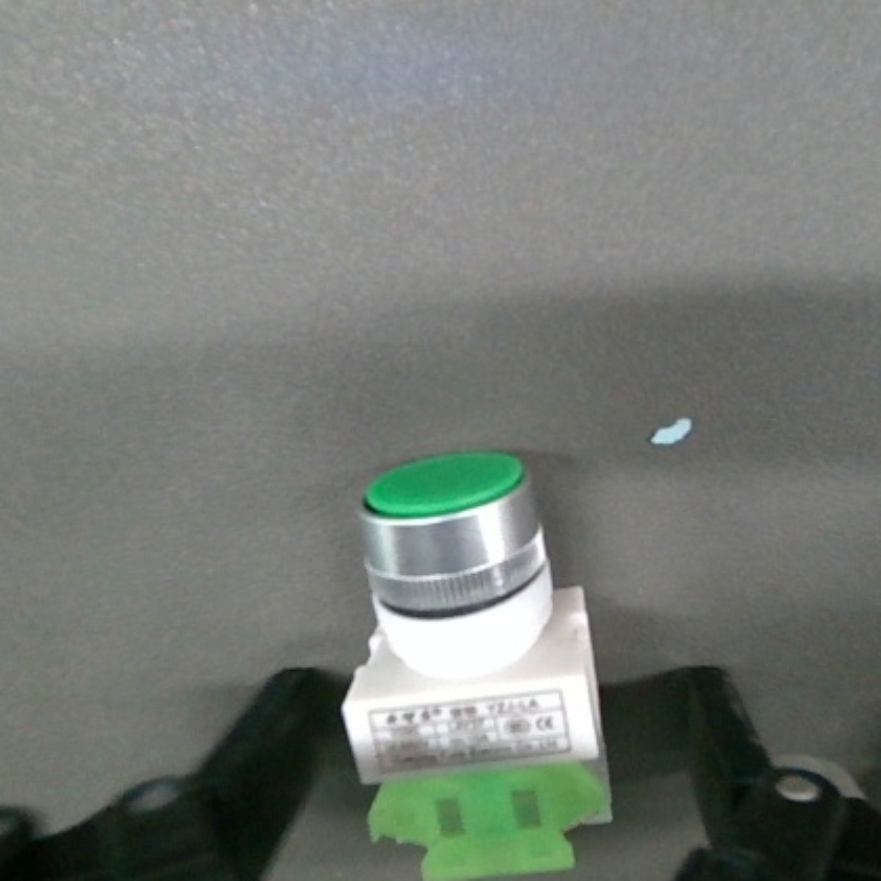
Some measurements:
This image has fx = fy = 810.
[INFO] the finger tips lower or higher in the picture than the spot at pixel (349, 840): higher
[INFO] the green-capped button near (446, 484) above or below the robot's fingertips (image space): above
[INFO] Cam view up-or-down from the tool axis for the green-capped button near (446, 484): up
